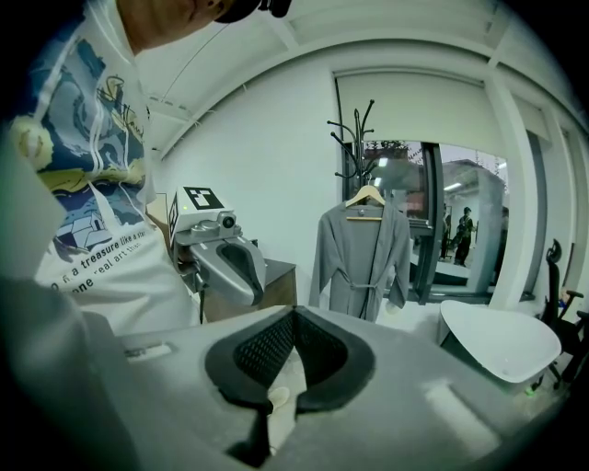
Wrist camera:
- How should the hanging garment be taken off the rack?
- lift it by the hanger
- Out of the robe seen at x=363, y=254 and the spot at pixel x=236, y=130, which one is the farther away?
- the spot at pixel x=236, y=130
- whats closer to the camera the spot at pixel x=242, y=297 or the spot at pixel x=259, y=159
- the spot at pixel x=242, y=297
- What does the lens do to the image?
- fisheye distortion with dark corners
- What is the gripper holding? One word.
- nothing
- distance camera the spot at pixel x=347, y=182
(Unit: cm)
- 94.5 centimeters
